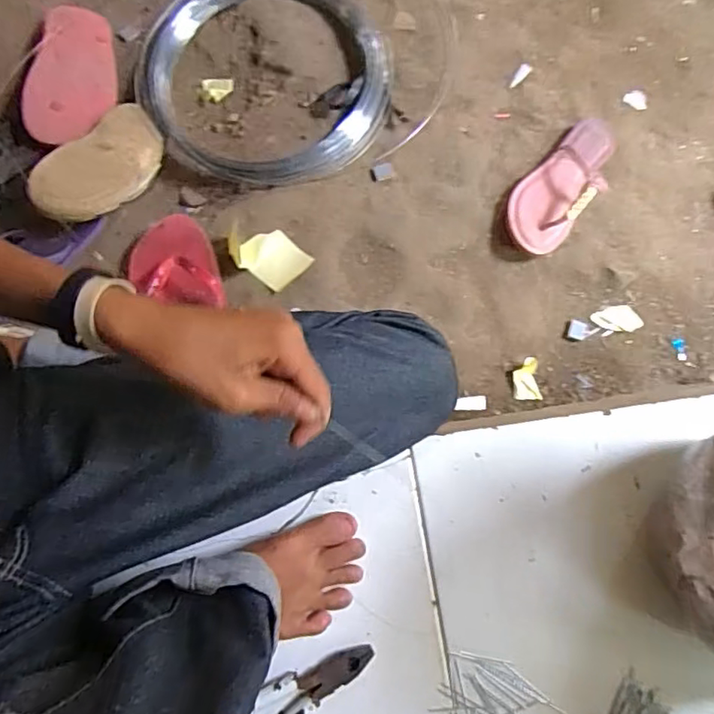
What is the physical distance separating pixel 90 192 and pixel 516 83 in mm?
601

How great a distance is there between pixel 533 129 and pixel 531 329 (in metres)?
0.292

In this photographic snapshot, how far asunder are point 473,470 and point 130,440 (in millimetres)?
333

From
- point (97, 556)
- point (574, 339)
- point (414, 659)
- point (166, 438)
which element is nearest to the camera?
point (97, 556)

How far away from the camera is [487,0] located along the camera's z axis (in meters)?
0.874

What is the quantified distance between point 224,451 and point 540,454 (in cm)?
32.8

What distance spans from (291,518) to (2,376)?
282 mm

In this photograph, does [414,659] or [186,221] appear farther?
[186,221]

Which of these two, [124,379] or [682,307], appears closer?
[124,379]

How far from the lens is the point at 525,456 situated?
0.604 meters

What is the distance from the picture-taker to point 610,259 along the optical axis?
76.7cm

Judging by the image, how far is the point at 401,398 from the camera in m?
0.551

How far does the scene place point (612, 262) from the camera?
0.767 metres

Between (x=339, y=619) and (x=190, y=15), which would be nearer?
(x=339, y=619)

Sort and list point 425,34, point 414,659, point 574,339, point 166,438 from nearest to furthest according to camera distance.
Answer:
point 166,438 → point 414,659 → point 574,339 → point 425,34

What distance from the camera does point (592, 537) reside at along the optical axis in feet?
1.905

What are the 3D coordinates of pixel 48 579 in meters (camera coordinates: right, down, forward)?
(-0.198, 0.143, 0.372)

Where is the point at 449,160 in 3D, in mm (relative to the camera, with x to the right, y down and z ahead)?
(127, -271, 801)

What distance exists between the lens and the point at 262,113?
843mm

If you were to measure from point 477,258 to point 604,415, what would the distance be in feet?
0.863

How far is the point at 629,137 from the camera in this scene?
0.815 meters

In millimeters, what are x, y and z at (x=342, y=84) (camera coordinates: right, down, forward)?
(-21, -387, 826)

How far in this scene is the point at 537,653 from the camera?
1.801 feet
